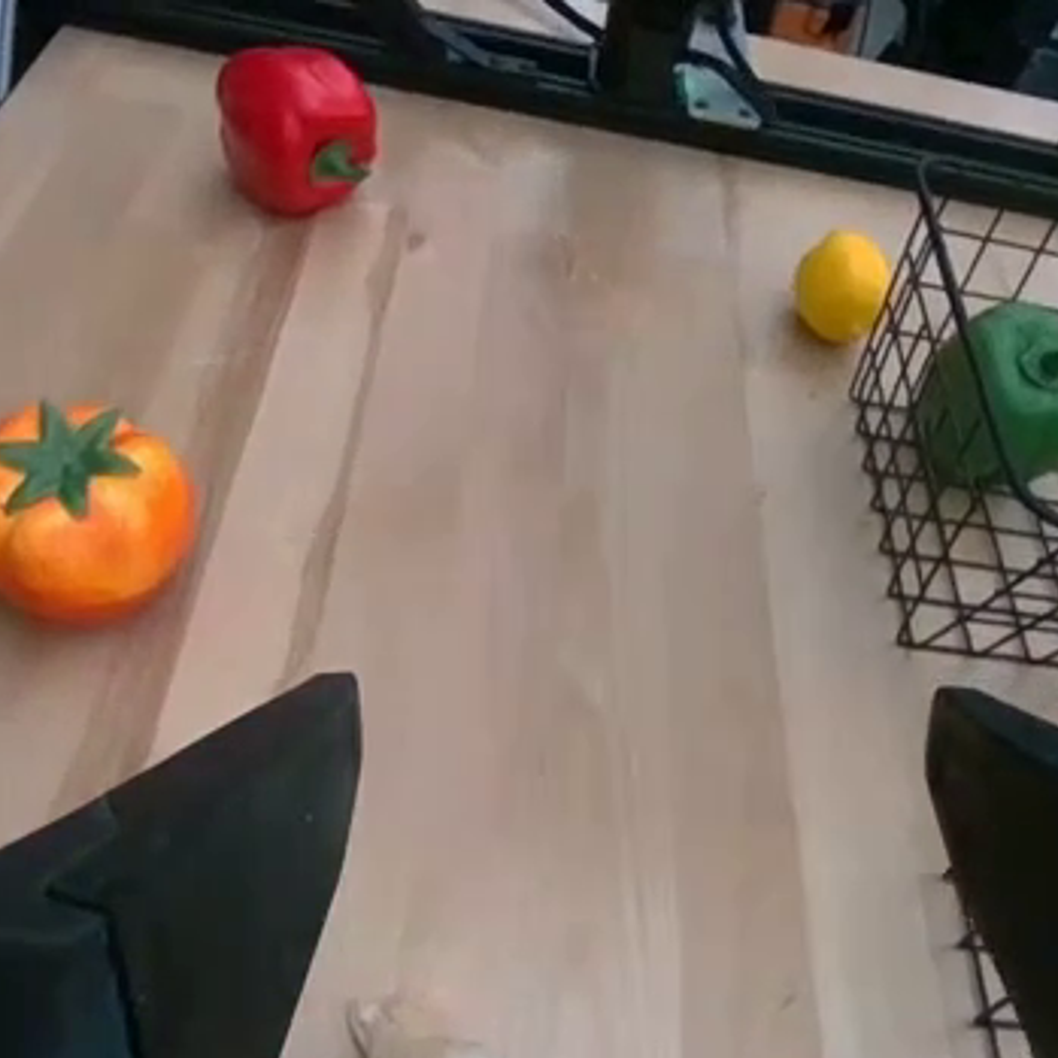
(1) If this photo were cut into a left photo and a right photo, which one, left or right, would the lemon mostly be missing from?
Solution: left
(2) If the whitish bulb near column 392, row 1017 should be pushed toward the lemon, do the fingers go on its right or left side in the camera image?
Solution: left
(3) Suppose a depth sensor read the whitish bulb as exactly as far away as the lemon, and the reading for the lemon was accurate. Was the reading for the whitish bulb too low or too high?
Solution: too high
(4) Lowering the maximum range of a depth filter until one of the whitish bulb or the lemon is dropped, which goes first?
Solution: the lemon
